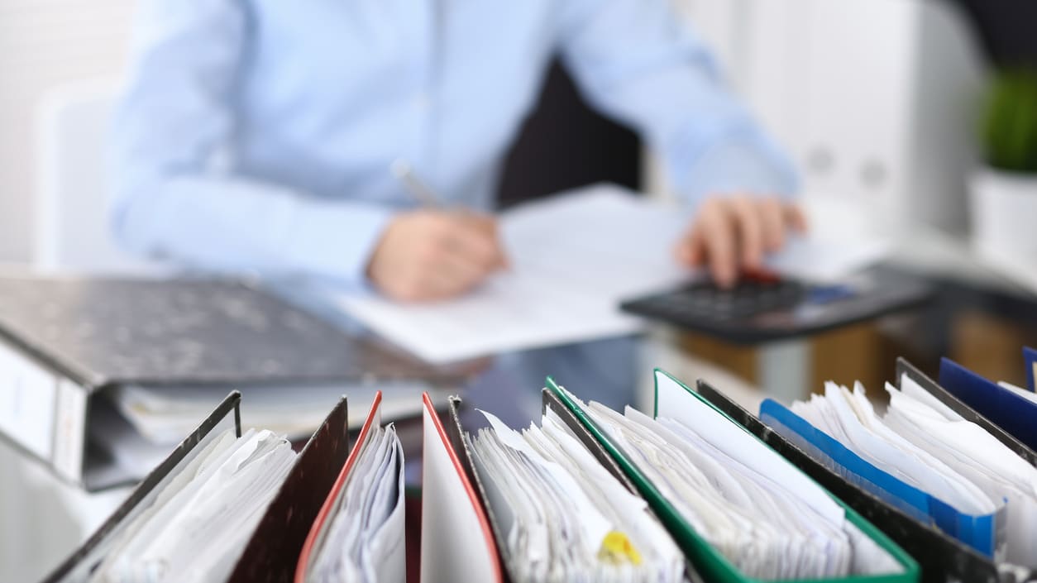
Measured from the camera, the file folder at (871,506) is 0.699 m away.
